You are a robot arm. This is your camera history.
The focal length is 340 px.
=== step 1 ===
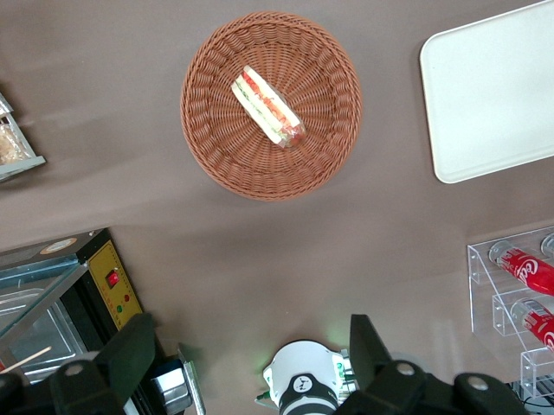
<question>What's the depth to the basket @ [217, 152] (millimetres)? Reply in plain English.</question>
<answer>In camera coordinates, the basket @ [217, 152] has a depth of 595 millimeters.</answer>
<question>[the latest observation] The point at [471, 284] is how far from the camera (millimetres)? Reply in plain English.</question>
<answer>The z-distance from the camera to the point at [471, 284] is 726 millimeters.</answer>
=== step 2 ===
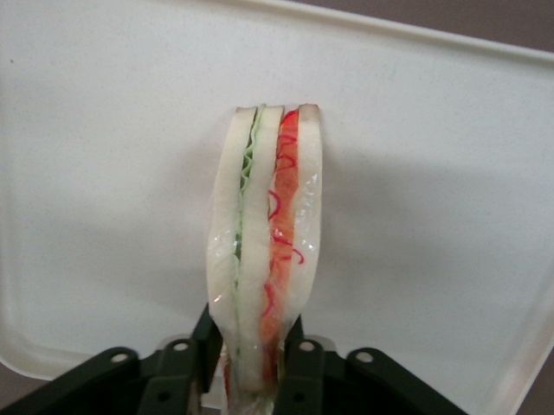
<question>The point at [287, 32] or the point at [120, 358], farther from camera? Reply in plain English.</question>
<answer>As for the point at [287, 32] and the point at [120, 358], the farther away is the point at [287, 32].</answer>
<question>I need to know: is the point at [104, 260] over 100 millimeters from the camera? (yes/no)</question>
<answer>yes</answer>
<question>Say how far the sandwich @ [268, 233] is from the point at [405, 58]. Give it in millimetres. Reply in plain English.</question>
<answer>The 3D distance between the sandwich @ [268, 233] and the point at [405, 58] comes to 121 millimeters.</answer>
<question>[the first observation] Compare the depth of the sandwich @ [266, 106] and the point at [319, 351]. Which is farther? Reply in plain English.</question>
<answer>Of the sandwich @ [266, 106] and the point at [319, 351], the one with the larger depth is the point at [319, 351].</answer>
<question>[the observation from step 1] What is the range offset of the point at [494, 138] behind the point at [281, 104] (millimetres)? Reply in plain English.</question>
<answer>With the point at [281, 104] set to zero depth, the point at [494, 138] sits at 129 millimeters.</answer>
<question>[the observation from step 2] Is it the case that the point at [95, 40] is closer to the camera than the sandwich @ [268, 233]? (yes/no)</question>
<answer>no</answer>
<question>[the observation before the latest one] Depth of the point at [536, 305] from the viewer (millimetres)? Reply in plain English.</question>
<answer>From the lens, the point at [536, 305] is about 629 millimeters away.</answer>
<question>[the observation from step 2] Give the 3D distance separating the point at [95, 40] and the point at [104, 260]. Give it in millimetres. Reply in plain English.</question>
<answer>The real-world distance between the point at [95, 40] and the point at [104, 260] is approximately 133 millimeters.</answer>
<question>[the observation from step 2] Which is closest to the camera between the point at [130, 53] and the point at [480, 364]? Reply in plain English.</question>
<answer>Of the point at [480, 364] and the point at [130, 53], the one nearer the lens is the point at [130, 53].</answer>
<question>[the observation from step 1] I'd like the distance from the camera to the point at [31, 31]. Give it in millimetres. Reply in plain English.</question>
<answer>The point at [31, 31] is at a depth of 544 millimeters.</answer>
